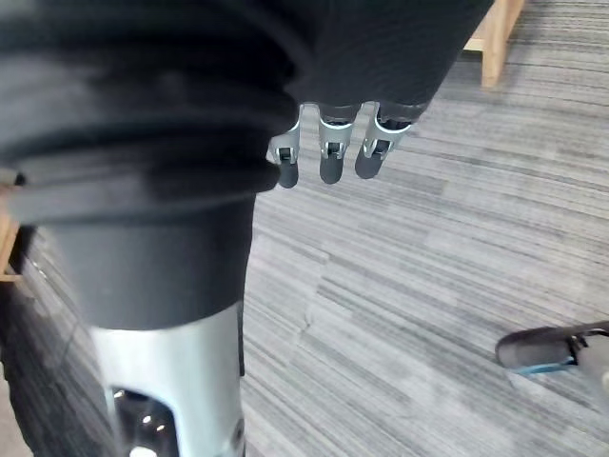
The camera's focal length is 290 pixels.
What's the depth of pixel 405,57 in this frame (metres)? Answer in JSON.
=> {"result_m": 0.072}
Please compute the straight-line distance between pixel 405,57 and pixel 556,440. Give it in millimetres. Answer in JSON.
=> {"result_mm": 689}
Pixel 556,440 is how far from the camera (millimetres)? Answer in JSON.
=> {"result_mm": 473}
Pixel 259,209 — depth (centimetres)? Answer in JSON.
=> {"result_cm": 85.1}
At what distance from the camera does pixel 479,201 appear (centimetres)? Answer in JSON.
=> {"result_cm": 57.1}
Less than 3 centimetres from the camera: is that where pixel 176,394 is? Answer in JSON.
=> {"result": false}
